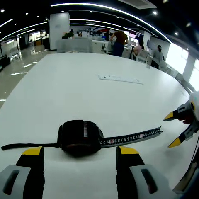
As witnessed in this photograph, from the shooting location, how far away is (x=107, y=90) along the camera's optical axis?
37.1 centimetres

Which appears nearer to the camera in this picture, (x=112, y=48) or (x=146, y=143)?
(x=146, y=143)

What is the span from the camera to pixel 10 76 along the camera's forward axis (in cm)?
172.6

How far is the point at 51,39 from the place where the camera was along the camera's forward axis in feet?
12.70

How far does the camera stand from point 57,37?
3908 mm

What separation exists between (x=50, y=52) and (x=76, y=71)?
15.774 ft

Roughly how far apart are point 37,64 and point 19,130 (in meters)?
0.54

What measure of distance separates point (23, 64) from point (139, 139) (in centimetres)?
427.7

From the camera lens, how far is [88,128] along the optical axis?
13.8 cm

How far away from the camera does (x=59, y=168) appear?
5.14 inches

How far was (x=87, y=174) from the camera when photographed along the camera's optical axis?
136 mm

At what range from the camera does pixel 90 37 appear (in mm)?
4498

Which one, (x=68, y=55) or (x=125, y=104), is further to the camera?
(x=68, y=55)

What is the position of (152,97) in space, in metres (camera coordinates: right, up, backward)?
(0.281, 0.012, -0.408)

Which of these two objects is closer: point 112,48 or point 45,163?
point 45,163

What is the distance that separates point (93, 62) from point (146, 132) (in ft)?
1.84

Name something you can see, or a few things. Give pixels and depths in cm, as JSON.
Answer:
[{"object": "black tape measure case", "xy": [80, 137], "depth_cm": 12.4}]

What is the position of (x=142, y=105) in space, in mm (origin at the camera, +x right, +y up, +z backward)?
(188, -21, -346)
